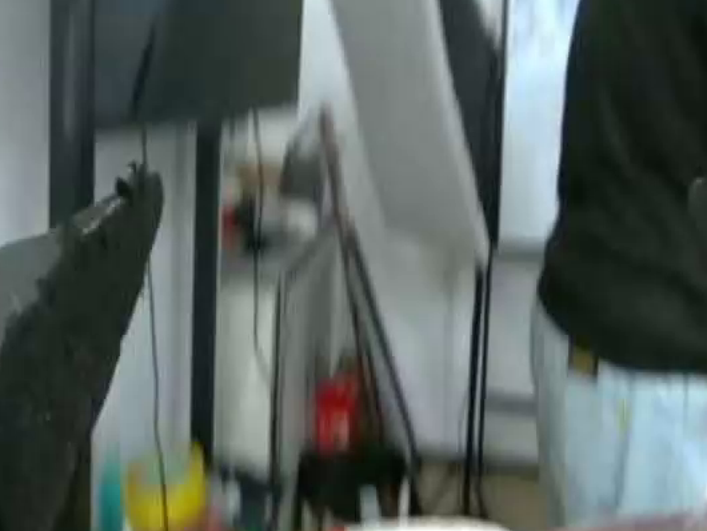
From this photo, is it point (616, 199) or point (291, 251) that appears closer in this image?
point (616, 199)

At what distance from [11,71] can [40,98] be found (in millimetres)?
59

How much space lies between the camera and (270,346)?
1.864m

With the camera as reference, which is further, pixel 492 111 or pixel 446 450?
pixel 446 450

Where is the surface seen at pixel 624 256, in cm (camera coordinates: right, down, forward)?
(41.4, -1.0, 95.8)

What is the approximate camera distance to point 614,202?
3.166 ft

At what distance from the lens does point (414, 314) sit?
111.01 inches

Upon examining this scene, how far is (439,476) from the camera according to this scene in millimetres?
2752

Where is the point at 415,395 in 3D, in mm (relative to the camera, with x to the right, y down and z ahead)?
(282, 428, 2876)

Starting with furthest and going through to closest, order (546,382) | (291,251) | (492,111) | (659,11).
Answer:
(291,251) > (492,111) > (546,382) > (659,11)

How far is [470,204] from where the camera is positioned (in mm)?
1555

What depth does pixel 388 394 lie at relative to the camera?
9.393ft

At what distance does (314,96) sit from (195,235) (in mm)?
1365

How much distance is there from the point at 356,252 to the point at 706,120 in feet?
5.911

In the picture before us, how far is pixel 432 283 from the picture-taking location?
2.781 meters

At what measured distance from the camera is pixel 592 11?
3.172 feet

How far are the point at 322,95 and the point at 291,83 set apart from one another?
119.9cm

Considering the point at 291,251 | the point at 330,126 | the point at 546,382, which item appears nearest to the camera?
the point at 546,382

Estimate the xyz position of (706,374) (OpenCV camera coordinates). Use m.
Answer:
(0.538, 0.124, 0.961)

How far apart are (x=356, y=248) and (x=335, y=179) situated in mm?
243

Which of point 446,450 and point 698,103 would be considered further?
point 446,450

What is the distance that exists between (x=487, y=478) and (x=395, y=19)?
1.760 m

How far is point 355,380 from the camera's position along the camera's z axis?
8.903 ft
